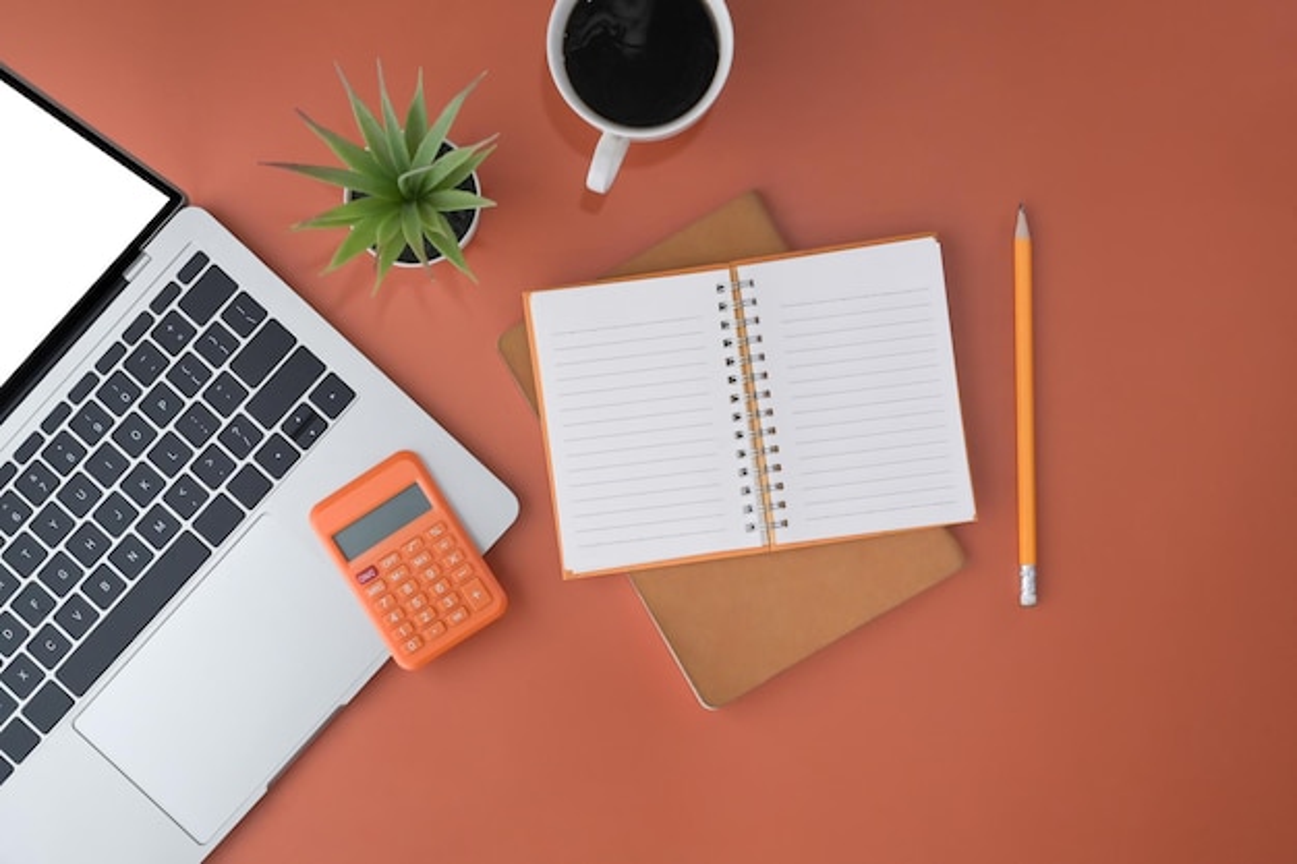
- From where this photo was taken, how far away is the laptop trackpad near (235, 680)?
[A] 798 mm
[B] 1424 mm
- A
- quick q: the lined notebook page near (639, 421) under 2000 mm from the cam?
[A] No
[B] Yes
- B
- At what distance from the camera does the orange calculator near (409, 560) appear?
[A] 798 mm
[B] 444 mm
- A
- What is the distance between the camera and the point at (301, 260)?
[A] 820 mm
[B] 488 mm
- A
- Estimate how far from the lens the keyboard key near (133, 612) is.
[A] 1643 mm
[B] 794 mm
[C] 1142 mm
[D] 2363 mm
- B
- Let me know the depth of the orange notebook cover near (769, 587).
[A] 810 mm
[B] 530 mm
- A
- Measure the straight-line distance from the lined notebook page near (639, 421) to the orange calculator near (409, 560).
[A] 125 mm
[B] 186 mm
- A
